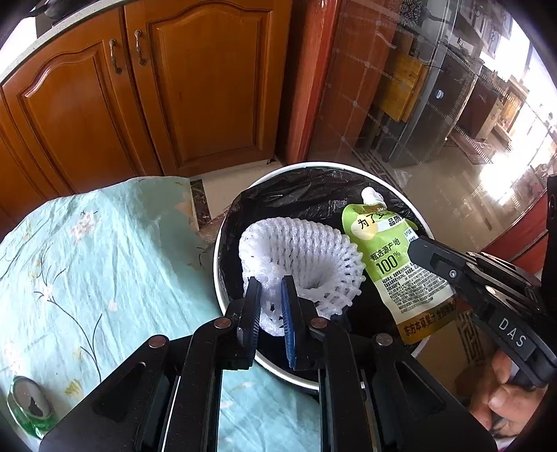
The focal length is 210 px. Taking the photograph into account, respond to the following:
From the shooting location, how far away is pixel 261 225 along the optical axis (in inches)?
5.41

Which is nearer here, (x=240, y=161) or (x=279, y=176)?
(x=279, y=176)

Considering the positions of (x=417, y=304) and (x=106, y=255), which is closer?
(x=417, y=304)

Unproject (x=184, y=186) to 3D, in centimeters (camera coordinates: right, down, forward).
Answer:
(-11.6, -5.8, 28.0)

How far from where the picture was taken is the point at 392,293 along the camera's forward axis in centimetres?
13.6

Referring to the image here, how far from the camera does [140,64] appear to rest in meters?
0.367

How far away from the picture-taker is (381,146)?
40.0 cm

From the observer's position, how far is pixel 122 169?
615 mm

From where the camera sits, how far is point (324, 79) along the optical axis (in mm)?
479

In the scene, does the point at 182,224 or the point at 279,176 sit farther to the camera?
the point at 182,224

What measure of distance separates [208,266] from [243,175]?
2.429 ft

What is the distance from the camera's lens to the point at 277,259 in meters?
0.127

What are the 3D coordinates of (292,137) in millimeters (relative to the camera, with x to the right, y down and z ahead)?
(94, -347, 767)

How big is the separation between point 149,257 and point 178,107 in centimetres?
56.5

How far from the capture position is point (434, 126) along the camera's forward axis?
0.256m

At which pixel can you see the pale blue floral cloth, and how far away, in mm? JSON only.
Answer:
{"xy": [87, 261], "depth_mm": 163}

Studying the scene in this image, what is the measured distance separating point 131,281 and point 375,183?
0.253 metres

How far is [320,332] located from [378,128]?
464 mm
